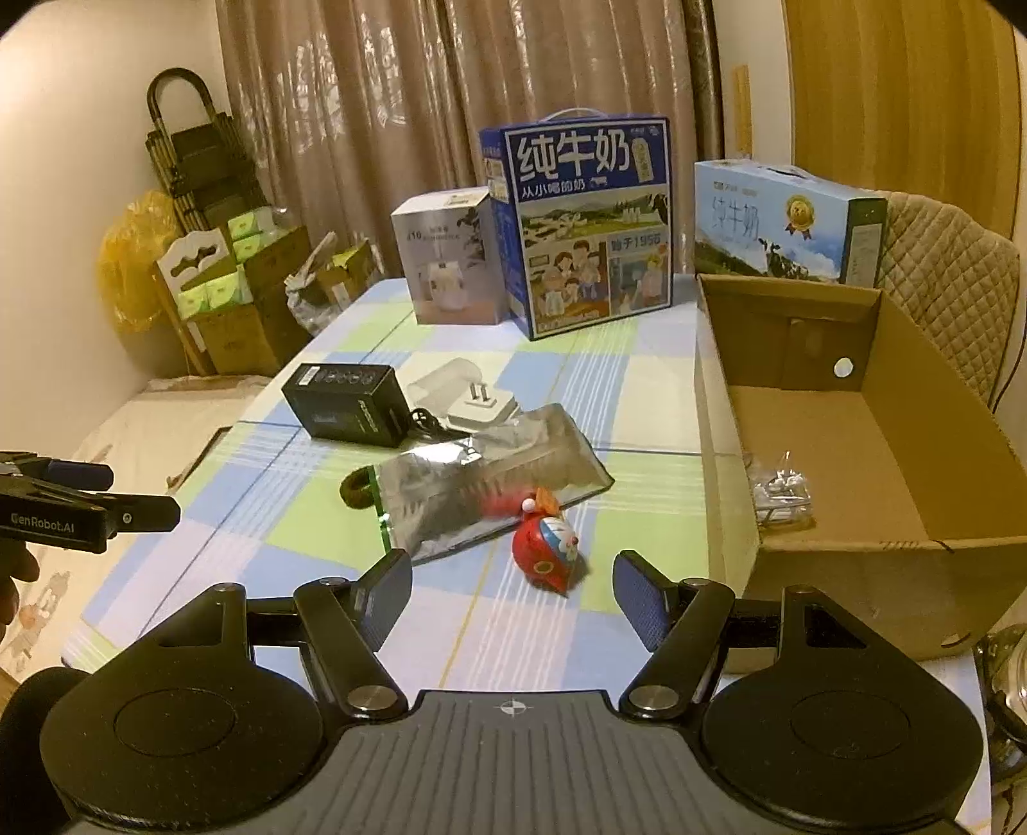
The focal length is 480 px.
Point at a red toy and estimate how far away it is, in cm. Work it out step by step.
Pixel: (543, 540)
Edges: (515, 532), (576, 547)
Span in pixels = √((576 - 515)² + (547 - 532)²) = 63 px
Real span ≈ 4.3 cm
Distance from the camera = focal length · real span / span in pixels = 480 · 4.3 / 63 = 32.8 cm
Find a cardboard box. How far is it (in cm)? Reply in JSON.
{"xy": [778, 221], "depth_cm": 51.7}
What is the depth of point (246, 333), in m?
1.215
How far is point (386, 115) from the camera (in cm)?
140.0
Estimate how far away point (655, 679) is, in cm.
6.1
